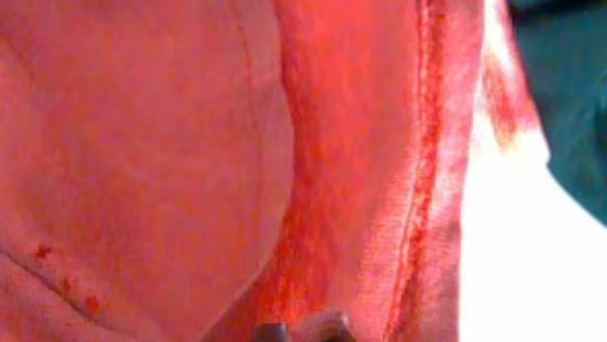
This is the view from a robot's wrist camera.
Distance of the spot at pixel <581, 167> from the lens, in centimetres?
24 cm.
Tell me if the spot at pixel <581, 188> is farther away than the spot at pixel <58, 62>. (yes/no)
Yes.
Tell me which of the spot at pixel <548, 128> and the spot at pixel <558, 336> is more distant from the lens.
The spot at pixel <558, 336>.
